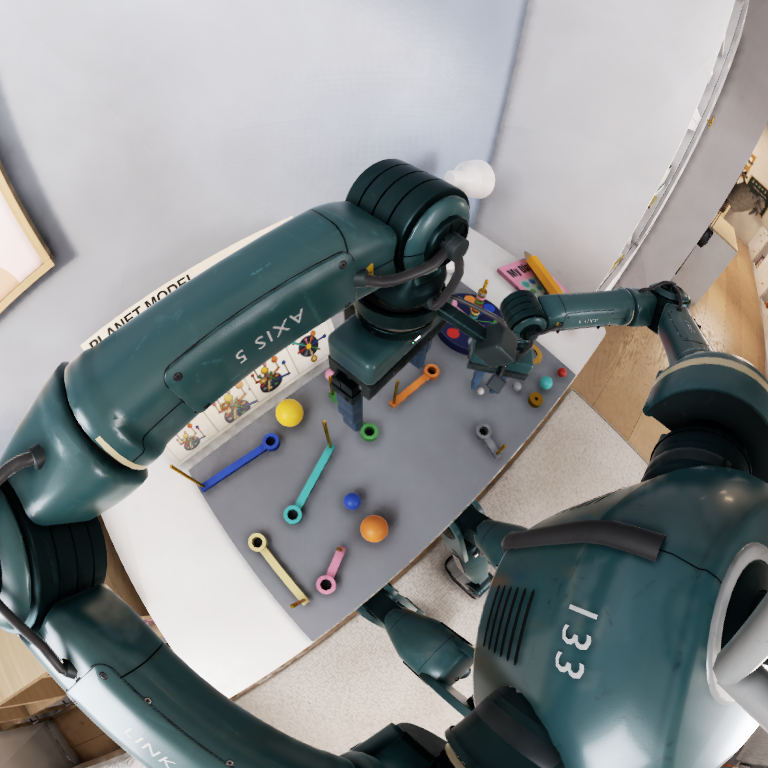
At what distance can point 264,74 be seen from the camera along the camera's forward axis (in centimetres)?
35.0

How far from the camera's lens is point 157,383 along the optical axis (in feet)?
0.393

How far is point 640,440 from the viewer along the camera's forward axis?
1.385m

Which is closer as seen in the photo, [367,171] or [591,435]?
[367,171]

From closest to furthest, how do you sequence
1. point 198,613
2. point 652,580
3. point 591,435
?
point 652,580
point 198,613
point 591,435

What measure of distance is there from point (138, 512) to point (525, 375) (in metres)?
0.780

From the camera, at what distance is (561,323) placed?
1.522ft

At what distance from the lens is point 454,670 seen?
451 millimetres

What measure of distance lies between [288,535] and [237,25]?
0.805 meters

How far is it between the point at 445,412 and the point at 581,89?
90.8 centimetres

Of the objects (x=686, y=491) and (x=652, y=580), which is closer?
(x=652, y=580)

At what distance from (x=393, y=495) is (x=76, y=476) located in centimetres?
52.3

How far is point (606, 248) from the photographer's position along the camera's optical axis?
803 millimetres

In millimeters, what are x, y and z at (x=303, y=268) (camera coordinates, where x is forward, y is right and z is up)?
(143, -35, 51)

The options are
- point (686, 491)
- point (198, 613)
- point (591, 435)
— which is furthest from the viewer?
point (591, 435)

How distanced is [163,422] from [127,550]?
1.998 ft

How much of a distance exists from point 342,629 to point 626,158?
5.435 feet

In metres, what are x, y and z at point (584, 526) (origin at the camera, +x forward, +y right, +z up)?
(0.172, 0.122, -0.087)

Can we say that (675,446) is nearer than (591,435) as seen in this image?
Yes

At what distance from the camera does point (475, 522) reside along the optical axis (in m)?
0.720

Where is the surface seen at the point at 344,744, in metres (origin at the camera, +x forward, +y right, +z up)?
(0.718, -0.138, -1.263)

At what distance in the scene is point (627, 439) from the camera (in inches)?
54.56

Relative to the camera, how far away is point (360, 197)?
6.82 inches
